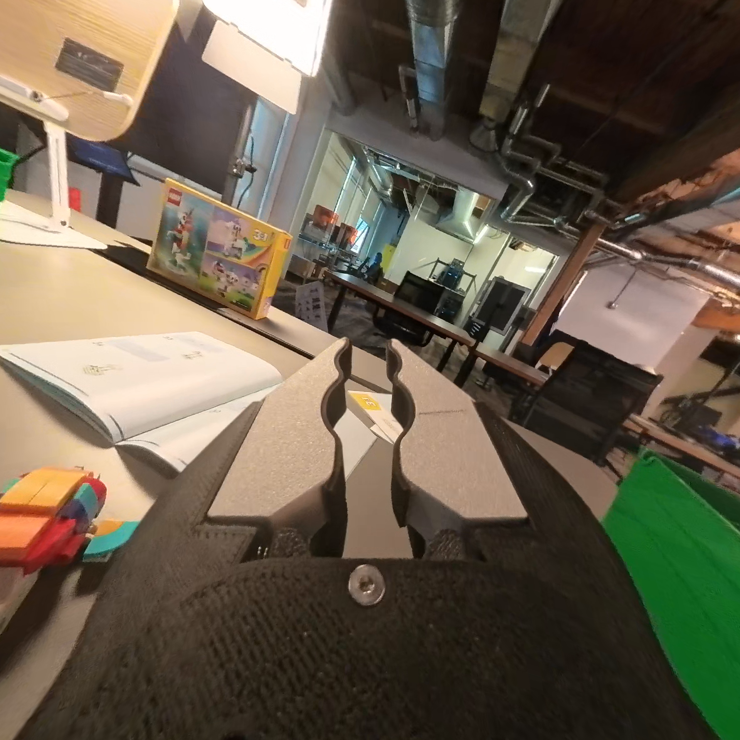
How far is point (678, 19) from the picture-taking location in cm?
236.9

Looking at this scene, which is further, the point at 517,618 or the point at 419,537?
the point at 419,537

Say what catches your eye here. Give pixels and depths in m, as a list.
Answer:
- green bin (680, 560): 0.217 m
- yellow lego box (216, 256): 0.479 m

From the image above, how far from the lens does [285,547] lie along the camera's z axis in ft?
0.192

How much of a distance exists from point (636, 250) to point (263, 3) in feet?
18.829

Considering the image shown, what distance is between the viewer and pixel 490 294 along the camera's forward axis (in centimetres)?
201.4

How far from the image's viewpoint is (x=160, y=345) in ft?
0.973

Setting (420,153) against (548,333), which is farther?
(548,333)

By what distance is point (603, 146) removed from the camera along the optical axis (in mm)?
3827

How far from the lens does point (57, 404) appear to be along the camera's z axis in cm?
19.3

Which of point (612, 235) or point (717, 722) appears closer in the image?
point (717, 722)

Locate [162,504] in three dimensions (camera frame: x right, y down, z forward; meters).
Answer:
(-0.045, 0.029, 0.067)

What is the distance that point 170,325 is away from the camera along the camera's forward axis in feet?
1.169

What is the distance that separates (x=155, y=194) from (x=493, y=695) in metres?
4.264

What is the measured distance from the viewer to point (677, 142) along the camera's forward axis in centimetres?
304.7

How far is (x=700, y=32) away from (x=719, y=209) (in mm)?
1389

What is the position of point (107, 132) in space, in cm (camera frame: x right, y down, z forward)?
(-32.6, -29.5, 38.6)

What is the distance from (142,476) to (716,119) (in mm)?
4447
